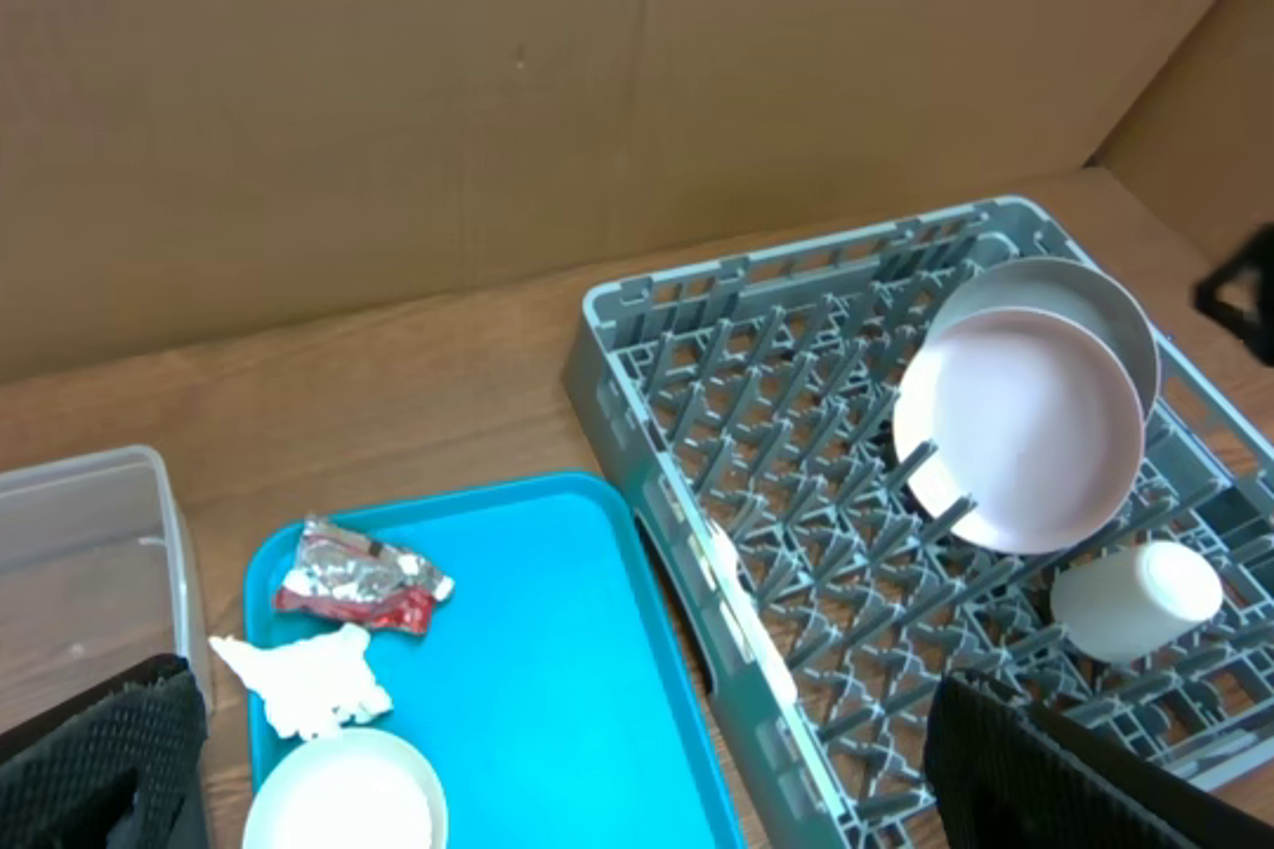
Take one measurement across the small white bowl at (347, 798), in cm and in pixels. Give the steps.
Physical size ~ 11.3 cm
Edge pixels: (260, 788), (442, 788)
Apparent size = 442 - 260 = 182 px
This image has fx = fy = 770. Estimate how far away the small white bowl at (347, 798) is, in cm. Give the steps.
Distance from the camera = focal length * physical size / apparent size = 770 * 11.3 / 182 = 47.8 cm
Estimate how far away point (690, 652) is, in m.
0.580
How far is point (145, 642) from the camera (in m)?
0.552
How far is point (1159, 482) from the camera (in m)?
0.686
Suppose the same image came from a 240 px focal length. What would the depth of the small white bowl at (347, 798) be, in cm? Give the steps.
Distance from the camera = focal length * physical size / apparent size = 240 * 11.3 / 182 = 14.9 cm
